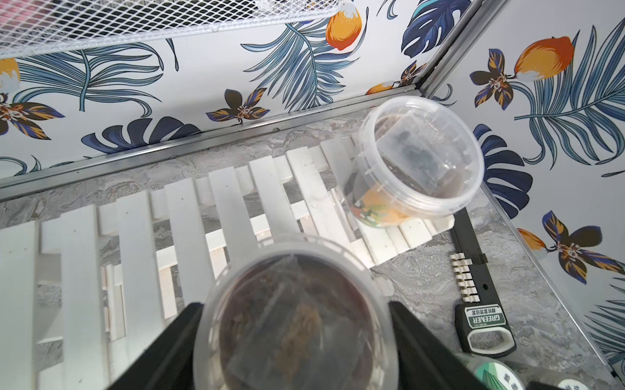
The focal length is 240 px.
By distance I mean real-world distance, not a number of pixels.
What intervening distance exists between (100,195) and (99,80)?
189 millimetres

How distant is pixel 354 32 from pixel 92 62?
0.427m

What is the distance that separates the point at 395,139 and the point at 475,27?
1.986ft

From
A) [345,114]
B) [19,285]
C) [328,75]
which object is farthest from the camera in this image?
[345,114]

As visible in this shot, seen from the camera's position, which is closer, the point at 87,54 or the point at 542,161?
the point at 87,54

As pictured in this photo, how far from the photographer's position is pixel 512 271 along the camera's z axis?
518 mm

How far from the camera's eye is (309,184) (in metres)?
0.191

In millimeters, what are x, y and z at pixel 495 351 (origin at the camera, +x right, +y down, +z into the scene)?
(301, 242, 439)

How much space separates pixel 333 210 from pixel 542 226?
62.3 centimetres

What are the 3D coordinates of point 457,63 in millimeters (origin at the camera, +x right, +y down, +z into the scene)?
(362, -312, 618)

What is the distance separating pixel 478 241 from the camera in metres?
0.528

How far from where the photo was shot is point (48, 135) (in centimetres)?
36.4

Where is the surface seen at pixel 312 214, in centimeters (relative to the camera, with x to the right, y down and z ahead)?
(-0.1, 1.3, 18.2)

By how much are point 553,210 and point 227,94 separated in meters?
0.706

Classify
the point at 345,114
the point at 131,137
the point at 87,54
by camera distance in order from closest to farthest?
the point at 87,54
the point at 131,137
the point at 345,114

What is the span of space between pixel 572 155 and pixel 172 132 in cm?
77.7

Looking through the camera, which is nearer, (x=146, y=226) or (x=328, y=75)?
(x=146, y=226)

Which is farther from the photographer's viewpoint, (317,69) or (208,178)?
(317,69)

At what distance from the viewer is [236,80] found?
42.9 centimetres

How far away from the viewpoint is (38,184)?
0.394m

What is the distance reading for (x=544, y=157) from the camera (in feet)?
1.733

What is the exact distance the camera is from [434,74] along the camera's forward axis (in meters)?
0.657

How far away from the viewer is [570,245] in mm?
538
